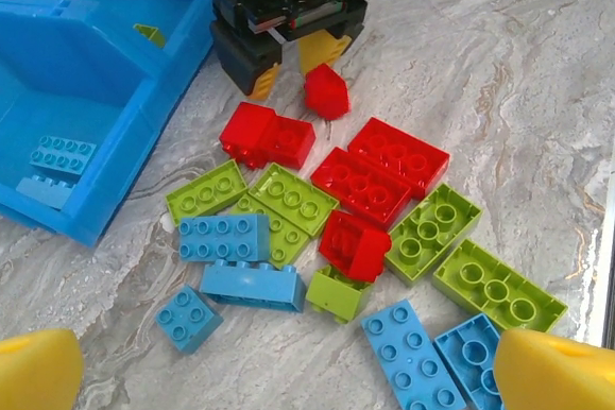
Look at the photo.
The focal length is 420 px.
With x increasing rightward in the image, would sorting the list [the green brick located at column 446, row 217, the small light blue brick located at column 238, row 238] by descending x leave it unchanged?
Yes.
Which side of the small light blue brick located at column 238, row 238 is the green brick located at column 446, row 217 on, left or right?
Right.
